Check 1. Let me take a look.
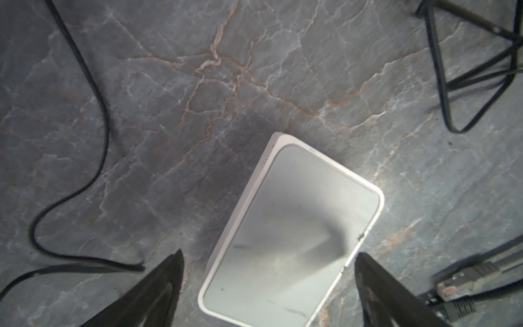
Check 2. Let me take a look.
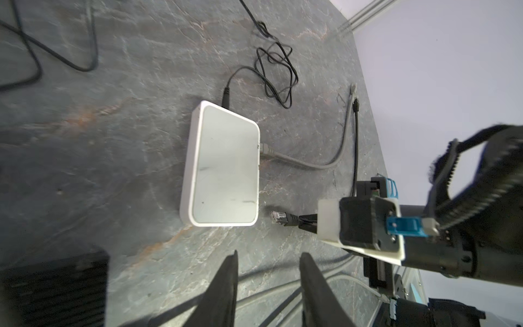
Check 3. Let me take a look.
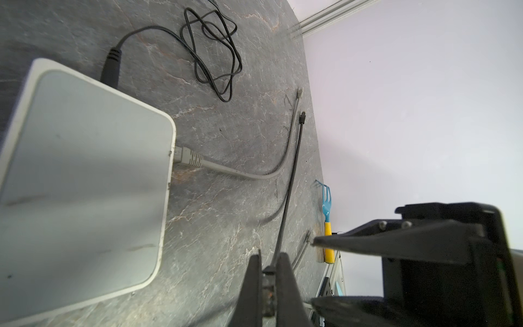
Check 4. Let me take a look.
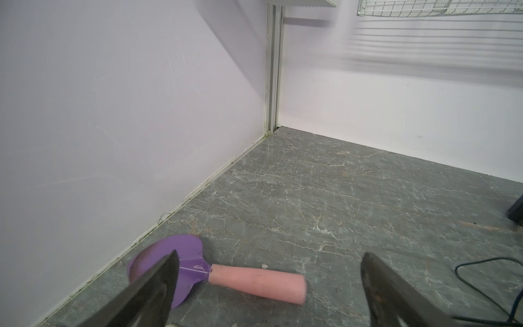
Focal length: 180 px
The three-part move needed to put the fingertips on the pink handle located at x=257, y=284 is one centimetre left, ten centimetres down and five centimetres forward.
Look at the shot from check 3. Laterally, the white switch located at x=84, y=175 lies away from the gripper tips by nine centimetres left.
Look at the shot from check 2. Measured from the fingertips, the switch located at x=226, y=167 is ten centimetres away.
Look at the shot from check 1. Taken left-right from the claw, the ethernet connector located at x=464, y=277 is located fifteen centimetres right.
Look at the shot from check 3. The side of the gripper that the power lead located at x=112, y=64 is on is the left.
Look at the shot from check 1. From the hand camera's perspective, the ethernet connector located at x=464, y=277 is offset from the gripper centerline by five centimetres down.
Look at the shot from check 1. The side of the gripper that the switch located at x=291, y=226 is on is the right.
